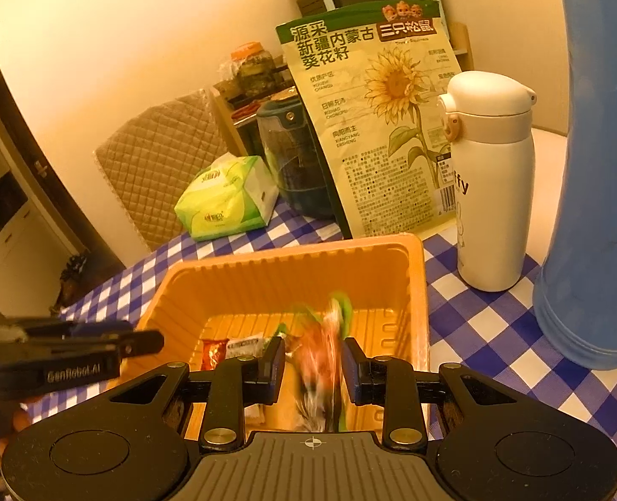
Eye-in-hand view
Q: Which one's nearer, the surface at (294,42) or the surface at (94,166)? Answer in a sentence.
A: It looks like the surface at (294,42) is nearer.
Q: Camera distance of the surface at (327,145)? Tell me briefly.
A: 288 mm, roughly.
Q: Camera-to-surface at (307,263) range? Tell me briefly.
A: Close to 282 mm.
